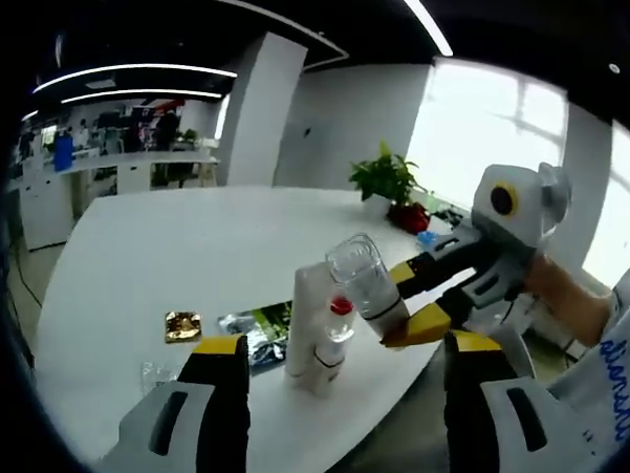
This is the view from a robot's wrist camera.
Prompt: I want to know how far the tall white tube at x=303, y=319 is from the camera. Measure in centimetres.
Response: 19.1 centimetres

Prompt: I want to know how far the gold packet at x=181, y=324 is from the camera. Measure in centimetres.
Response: 28.8 centimetres

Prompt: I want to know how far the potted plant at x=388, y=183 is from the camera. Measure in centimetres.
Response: 98.6 centimetres

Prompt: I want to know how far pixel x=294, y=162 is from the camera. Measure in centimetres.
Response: 333.6 centimetres

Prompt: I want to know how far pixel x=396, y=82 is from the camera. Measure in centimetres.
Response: 209.9 centimetres

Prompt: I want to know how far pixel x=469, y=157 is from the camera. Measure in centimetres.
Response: 175.6 centimetres

